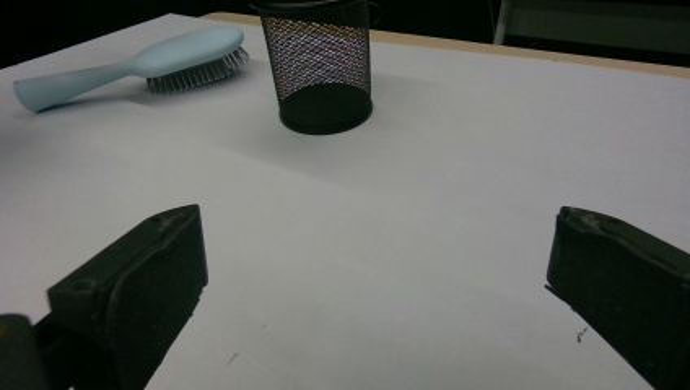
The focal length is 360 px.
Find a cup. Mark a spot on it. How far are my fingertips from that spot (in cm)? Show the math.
Where the fingertips would meet: pixel (372, 215), depth ≈ 11.2 cm
Cup: pixel (321, 69), depth ≈ 25.4 cm
Forward = object depth - fingertip depth = 25.4 - 11.2 = 14.2 cm
Right of the fingertips ≈ -2.5 cm
Down from the fingertips ≈ -9.7 cm
Straight-line distance = √(forward² + right² + down²) = √(14.2² + (-2.5)² + (-9.7)²) = 17.4 cm
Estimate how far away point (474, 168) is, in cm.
24.4
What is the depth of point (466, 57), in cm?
38.0
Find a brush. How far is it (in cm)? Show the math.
Location: (153, 60)
Edges: (23, 106), (241, 47)
Size in the image = √((241 - 23)² + (106 - 47)²) = 226 px
Physical size ≈ 22.1 cm
Depth = focal length × physical size / size in the image = 360 × 22.1 / 226 = 35.2 cm
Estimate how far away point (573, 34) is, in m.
1.393
